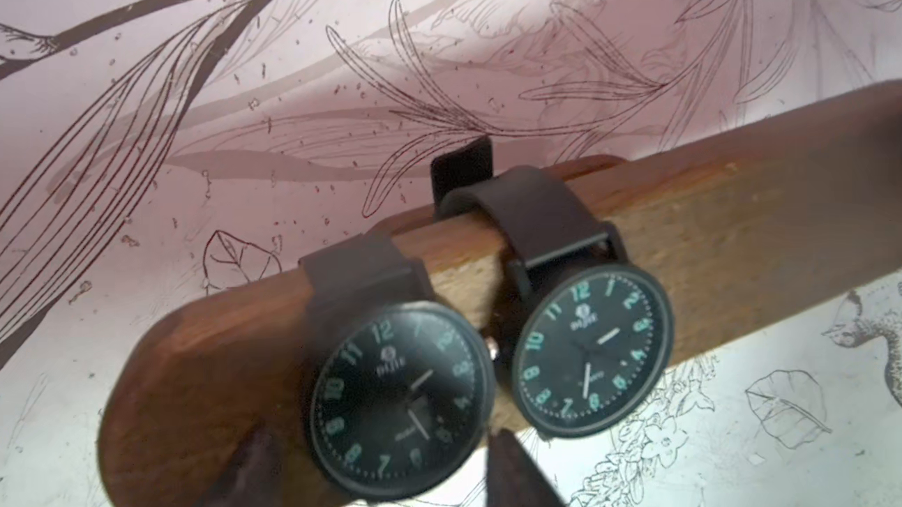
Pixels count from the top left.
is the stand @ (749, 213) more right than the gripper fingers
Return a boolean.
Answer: true
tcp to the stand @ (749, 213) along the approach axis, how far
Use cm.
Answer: 4.1 cm
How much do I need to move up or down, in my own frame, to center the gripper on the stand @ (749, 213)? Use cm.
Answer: up 2.9 cm
